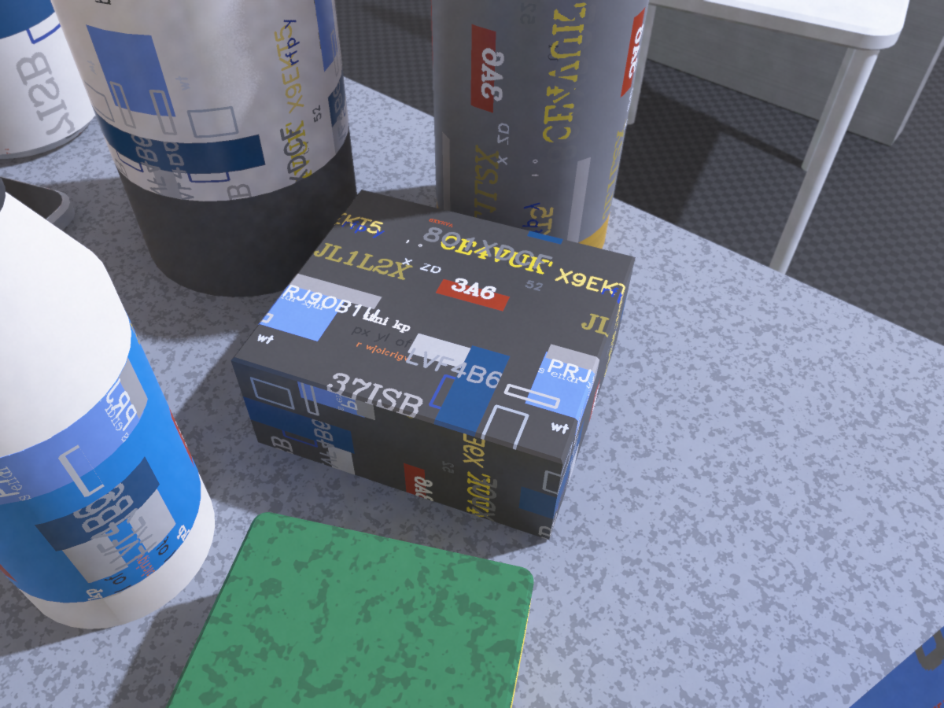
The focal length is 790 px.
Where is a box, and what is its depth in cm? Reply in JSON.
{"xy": [440, 357], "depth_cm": 19.8}
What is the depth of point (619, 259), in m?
0.22
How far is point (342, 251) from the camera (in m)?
0.22
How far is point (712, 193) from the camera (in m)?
1.52
